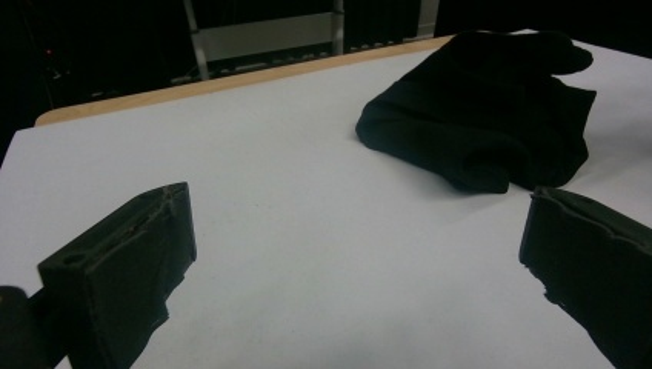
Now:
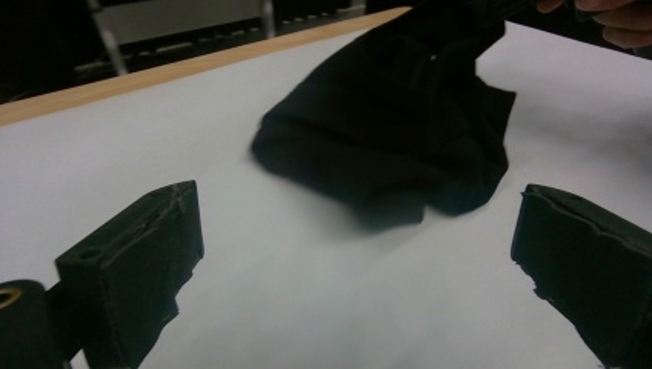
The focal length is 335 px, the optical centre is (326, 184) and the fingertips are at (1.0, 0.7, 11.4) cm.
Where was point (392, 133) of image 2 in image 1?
[480, 120]
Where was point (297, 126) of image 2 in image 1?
[397, 112]
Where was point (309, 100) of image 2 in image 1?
[408, 92]
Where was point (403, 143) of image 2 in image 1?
[490, 129]
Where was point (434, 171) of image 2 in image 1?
[521, 146]
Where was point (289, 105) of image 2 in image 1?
[390, 95]
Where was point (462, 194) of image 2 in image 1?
[542, 174]
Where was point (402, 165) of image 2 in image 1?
[494, 138]
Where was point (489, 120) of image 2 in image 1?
[569, 115]
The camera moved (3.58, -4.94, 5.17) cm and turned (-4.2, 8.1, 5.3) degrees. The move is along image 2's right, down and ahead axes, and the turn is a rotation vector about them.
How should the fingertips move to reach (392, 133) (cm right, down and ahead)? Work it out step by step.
In image 1: (480, 120)
Lens distortion: small
Without the rotation = (480, 120) rotated by (4.2, -8.1, -5.3) degrees = (421, 87)
Parallax in y = 87 - 133 = -46 px
Pixels from centre = 87 - 184 = -97 px
Depth = (focal length * move down - pixels from centre * move ahead) / parallax = (335 * (-4.94) - (-97) * 5.17) / (-46) = (-1654.9 - (-501.49)) / (-46) = -1153.41 / (-46) = 25.1 cm
Right of the camera = (x - centre x) * depth / focal length = (392 - 326) * 25.1 / 335 = 4.9 cm
Down from the camera = (y - centre y) * depth / focal length = (133 - 184) * 25.1 / 335 = -3.8 cm
Offset = (right, down, depth) - fingertips = (4.9, -3.8, 25.1) - (1.0, 0.7, 11.4) = (3.9, -4.5, 13.7) cm
Between the fingers? no
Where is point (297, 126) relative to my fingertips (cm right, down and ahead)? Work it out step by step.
In image 1: (397, 112)
Lens distortion: small
Without the rotation = (397, 112) rotated by (4.2, -8.1, -5.3) degrees = (342, 83)
Parallax in x = 342 - 297 = 45 px
Pixels from centre = 342 - 326 = 16 px
Depth = (focal length * move right - pixels from centre * move ahead) / parallax = (335 * 3.58 - 16 * 5.17) / 45 = (1199.3 - 82.72) / 45 = 1116.58 / 45 = 24.8 cm
Right of the camera = (x - centre x) * depth / focal length = (297 - 326) * 24.8 / 335 = -2.1 cm
Down from the camera = (y - centre y) * depth / focal length = (126 - 184) * 24.8 / 335 = -4.3 cm
Offset = (right, down, depth) - fingertips = (-2.1, -4.3, 24.8) - (1.0, 0.7, 11.4) = (-3.1, -5.0, 13.4) cm
Between the fingers? no
